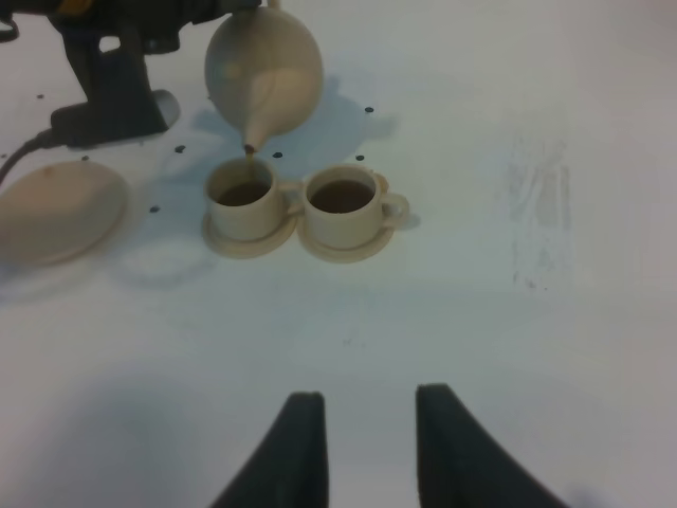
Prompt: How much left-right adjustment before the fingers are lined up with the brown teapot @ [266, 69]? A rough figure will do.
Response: Close to 5 cm left.

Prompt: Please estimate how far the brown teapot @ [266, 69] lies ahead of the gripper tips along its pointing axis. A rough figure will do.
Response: 31 cm ahead.

